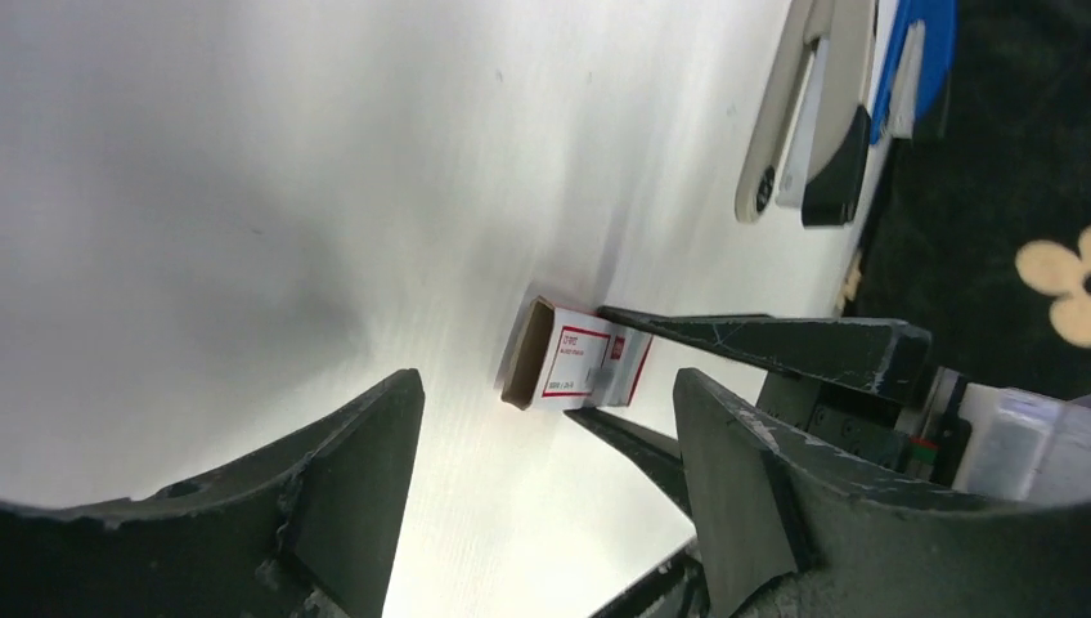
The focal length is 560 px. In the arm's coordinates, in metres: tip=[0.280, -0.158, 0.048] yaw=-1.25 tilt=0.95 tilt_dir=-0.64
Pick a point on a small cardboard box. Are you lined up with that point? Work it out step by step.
Small cardboard box: at (580, 354)
Going straight down, the gripper lands at: (446, 336)
Error right in the image: about 0.059 m
Error up in the image: about -0.027 m
Image right, in the arm's axes = (cos(yaw), sin(yaw)) = (cos(-1.25), sin(-1.25)) = (0.315, -0.949)
Image up, in the arm's axes = (-sin(yaw), cos(yaw)) = (0.949, 0.315)
Move = error right * image right + error up * image up = 0.059 * (0.315, -0.949) + (-0.027) * (0.949, 0.315) = (-0.007, -0.064) m
New position = tip + move = (0.280, -0.158) + (-0.007, -0.064) = (0.273, -0.222) m
Distance to move = sqrt((-0.007)^2 + (-0.064)^2) = 0.064 m
Lined up (within 0.02 m)? 0.064 >= 0.02, so no
